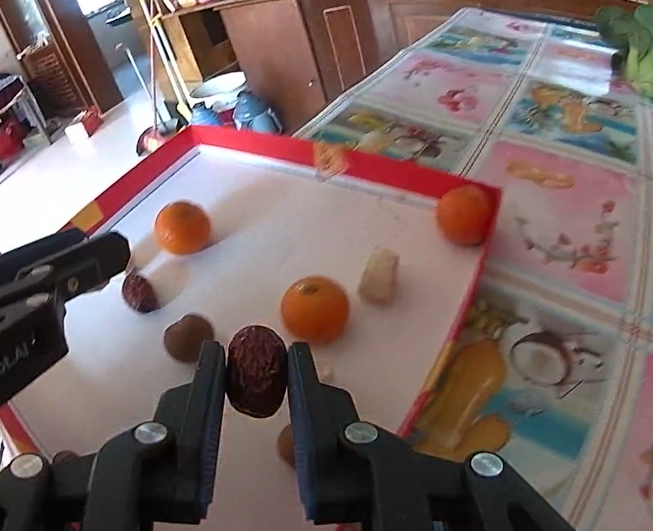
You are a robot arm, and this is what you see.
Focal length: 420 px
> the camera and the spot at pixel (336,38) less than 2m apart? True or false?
True.
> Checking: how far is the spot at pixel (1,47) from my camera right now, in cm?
306.8cm.
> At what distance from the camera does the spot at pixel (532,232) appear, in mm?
238mm.
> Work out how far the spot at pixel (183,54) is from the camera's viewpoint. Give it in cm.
183.0cm.
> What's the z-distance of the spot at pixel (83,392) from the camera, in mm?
189mm.
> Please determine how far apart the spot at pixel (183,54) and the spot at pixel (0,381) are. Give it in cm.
216.7cm.
